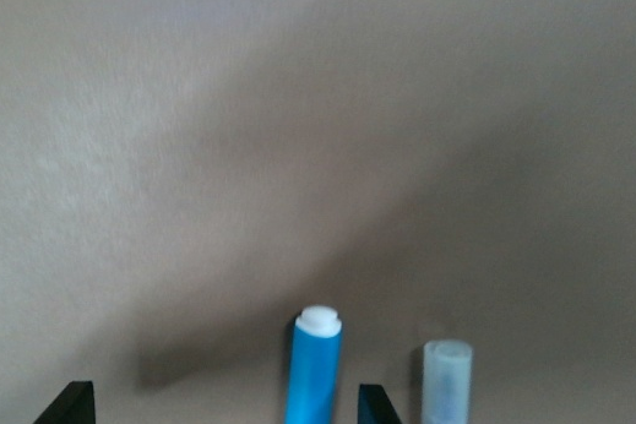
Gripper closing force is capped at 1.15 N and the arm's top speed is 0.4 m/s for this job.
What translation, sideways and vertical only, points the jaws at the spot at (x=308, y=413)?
It needs 2.6 centimetres right and 0.4 centimetres down.
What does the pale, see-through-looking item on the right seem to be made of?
It seems to be made of translucent plastic.
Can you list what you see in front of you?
I see a blue cylinder with a white end, a pale translucent cylinder, and my two dark gripper tips over a plain greyish-brown surface.
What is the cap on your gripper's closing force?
My gripper's closing force is capped at 1.15 N.
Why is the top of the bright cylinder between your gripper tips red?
Its top isn't red; it's white.
